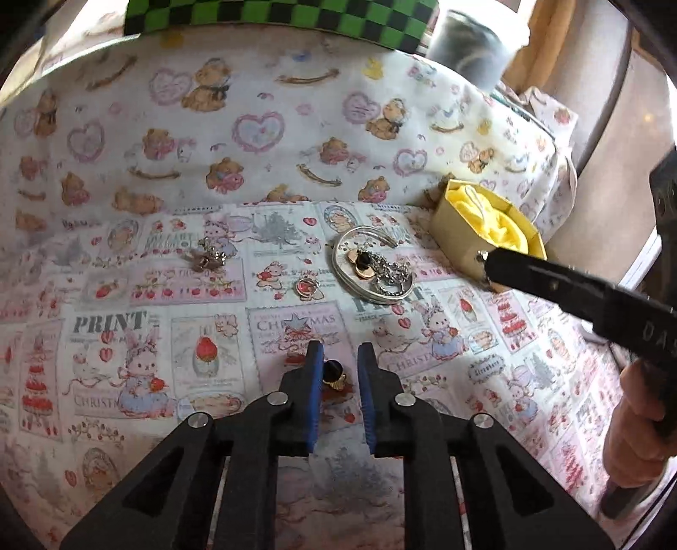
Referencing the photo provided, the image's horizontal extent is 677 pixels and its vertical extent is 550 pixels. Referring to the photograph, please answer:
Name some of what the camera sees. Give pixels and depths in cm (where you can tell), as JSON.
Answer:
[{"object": "small pendant", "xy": [306, 288], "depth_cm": 15.8}, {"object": "printed cloth", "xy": [127, 296], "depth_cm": 11.5}, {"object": "black-and-gold ring", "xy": [333, 375]}]

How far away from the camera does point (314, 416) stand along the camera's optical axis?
7.4 cm

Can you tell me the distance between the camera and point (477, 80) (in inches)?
6.45

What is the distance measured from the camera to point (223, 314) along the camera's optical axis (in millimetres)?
130

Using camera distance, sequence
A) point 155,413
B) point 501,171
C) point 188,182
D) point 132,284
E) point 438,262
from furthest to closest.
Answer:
1. point 501,171
2. point 438,262
3. point 188,182
4. point 132,284
5. point 155,413

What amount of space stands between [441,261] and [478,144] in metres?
0.136

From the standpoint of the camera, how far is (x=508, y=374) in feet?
0.489

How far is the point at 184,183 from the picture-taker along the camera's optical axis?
0.160 metres

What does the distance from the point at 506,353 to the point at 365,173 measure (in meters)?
0.187

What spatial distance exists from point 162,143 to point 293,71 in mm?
98

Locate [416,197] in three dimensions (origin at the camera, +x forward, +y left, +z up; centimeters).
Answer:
(25.3, -8.3, 8.8)

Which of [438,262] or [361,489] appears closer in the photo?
[361,489]

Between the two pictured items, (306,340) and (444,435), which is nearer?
(444,435)

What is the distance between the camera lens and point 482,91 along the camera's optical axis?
16.3cm

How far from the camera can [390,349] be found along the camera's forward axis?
0.478ft

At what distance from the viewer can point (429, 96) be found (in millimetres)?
158

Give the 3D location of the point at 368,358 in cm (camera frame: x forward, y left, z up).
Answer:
(10.6, -1.3, -3.2)

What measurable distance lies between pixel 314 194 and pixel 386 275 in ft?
0.313
